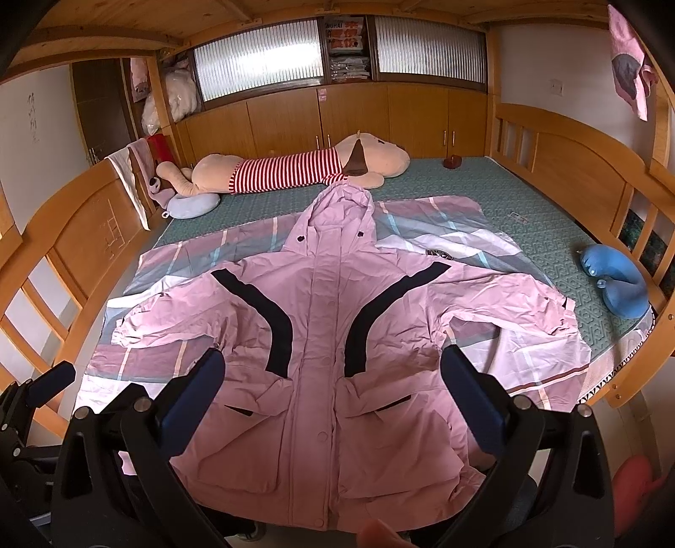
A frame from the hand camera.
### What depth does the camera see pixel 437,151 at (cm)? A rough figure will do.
It's 138 cm away.

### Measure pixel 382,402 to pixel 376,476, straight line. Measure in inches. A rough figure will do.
Best guess: 4 in.

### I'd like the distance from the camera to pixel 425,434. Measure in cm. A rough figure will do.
It's about 29 cm away.

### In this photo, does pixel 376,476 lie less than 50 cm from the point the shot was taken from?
Yes

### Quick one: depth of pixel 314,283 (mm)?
642 mm, roughly.

